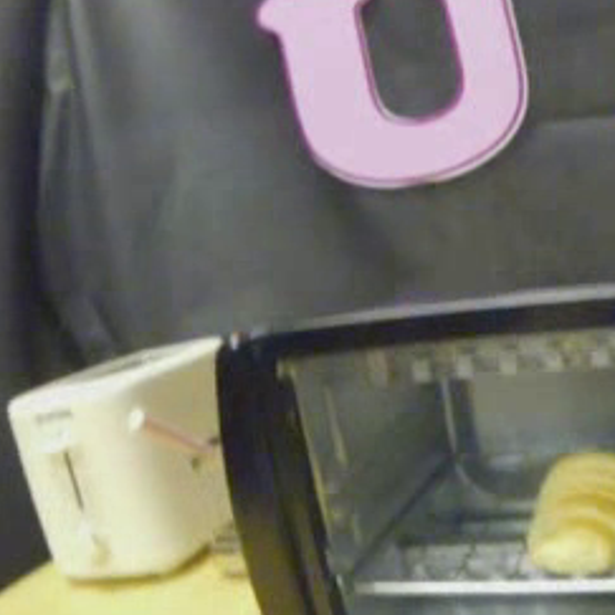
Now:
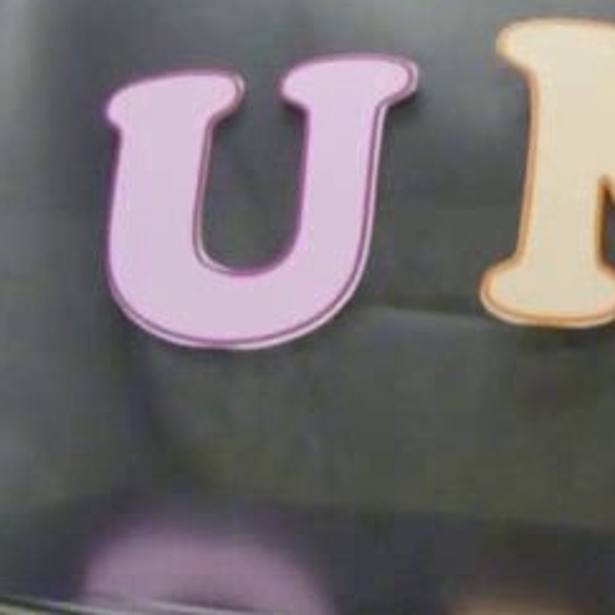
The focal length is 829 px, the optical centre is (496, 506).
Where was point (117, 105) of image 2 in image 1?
[266, 13]
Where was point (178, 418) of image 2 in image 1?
[401, 247]
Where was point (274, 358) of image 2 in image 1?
[472, 180]
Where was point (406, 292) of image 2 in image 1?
[567, 107]
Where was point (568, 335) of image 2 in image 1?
out of view
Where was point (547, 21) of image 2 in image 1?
out of view
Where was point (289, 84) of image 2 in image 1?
out of view
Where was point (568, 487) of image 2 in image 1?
out of view
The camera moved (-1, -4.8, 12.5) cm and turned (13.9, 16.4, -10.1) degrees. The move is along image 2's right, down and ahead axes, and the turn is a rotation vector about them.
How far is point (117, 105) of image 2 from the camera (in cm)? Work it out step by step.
In image 1: (266, 13)
Lens distortion: too large to triangulate
Depth by eye ≈ 63.3 cm
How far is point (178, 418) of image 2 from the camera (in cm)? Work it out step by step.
In image 1: (401, 247)
Lens distortion: too large to triangulate
Depth by eye ≈ 67.9 cm
